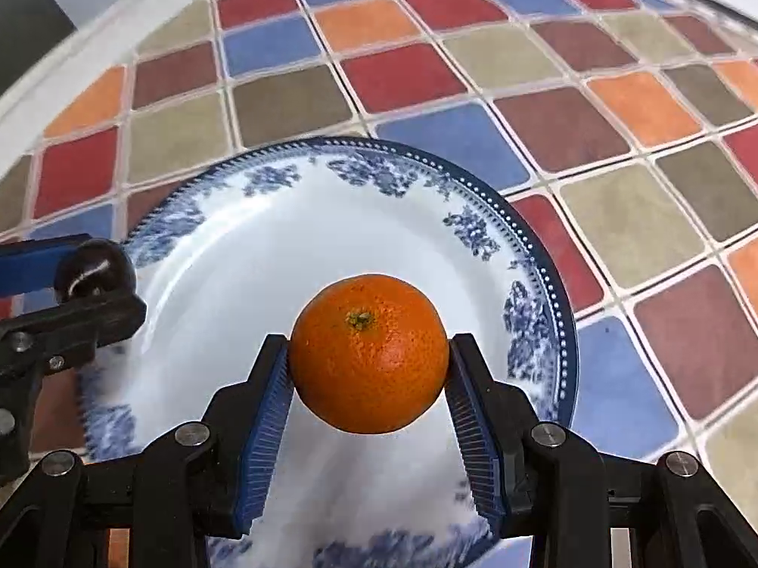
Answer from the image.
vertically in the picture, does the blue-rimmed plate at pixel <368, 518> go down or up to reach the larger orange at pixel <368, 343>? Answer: Up
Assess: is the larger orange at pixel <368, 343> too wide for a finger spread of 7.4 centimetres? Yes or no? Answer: No
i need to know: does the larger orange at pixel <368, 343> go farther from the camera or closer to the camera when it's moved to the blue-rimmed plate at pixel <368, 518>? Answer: Farther
